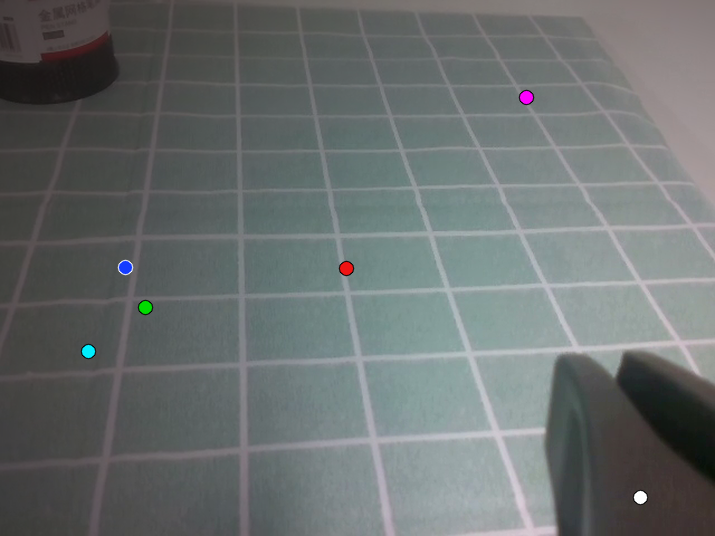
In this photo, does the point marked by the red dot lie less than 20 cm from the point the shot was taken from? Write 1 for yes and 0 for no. 0
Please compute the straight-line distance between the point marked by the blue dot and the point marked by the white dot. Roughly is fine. around 29 cm
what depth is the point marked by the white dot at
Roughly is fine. around 7 cm
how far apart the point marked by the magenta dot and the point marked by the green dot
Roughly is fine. around 35 cm
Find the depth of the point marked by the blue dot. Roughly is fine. around 33 cm
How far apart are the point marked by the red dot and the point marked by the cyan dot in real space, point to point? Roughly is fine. around 13 cm
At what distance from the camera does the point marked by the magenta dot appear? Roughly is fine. around 52 cm
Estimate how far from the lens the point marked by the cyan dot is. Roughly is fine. around 29 cm
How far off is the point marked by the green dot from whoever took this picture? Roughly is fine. around 31 cm
